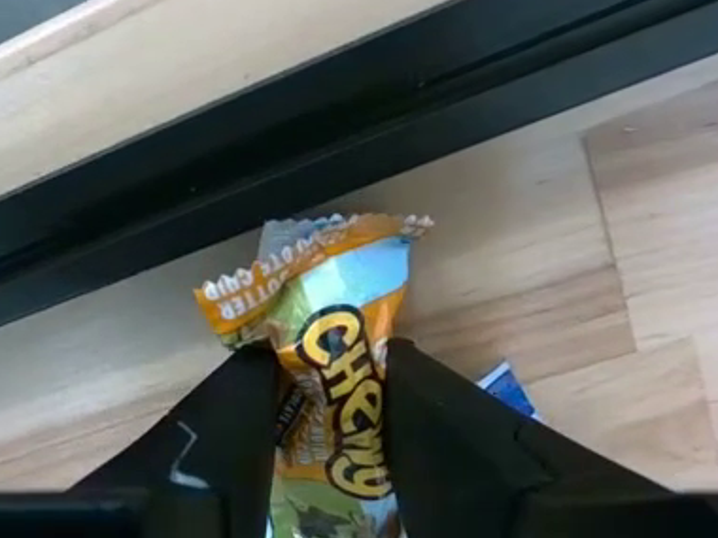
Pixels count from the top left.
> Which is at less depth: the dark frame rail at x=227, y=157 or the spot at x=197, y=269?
the dark frame rail at x=227, y=157
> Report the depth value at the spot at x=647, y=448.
13.1 cm
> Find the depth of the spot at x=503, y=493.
6.3 cm
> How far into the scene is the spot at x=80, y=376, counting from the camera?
12.2 cm
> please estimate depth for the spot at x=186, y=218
9.2 cm
